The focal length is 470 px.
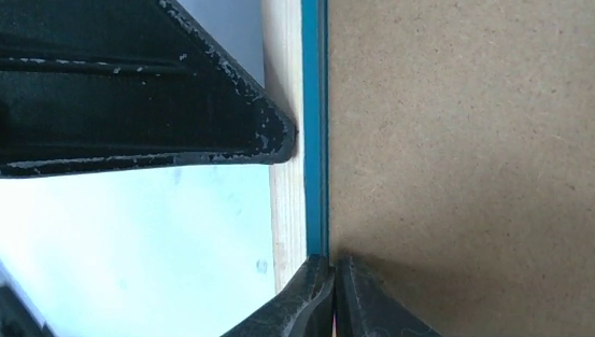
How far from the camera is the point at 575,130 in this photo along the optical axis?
9.6cm

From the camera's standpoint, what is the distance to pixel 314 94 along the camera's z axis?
0.442 ft

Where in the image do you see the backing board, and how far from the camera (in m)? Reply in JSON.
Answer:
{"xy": [557, 108], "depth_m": 0.097}

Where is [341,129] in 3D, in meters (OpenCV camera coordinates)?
(0.013, -0.011, 0.134)

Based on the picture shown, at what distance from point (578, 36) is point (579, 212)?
38mm

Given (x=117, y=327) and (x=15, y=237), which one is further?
(x=15, y=237)

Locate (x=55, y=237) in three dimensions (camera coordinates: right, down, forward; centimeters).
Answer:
(-15.9, 4.6, 32.0)

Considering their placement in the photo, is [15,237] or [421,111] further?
[15,237]

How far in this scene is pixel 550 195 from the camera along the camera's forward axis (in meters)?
0.102

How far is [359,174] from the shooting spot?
0.133m

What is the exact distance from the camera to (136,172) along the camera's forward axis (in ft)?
0.762

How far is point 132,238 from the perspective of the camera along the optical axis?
252 millimetres

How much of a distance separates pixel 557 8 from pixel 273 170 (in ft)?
0.303

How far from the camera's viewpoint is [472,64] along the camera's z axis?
0.107 metres

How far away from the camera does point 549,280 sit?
10.6 cm

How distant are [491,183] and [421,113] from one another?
25 millimetres

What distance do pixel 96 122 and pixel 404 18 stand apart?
0.258ft

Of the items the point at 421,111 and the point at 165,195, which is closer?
the point at 421,111
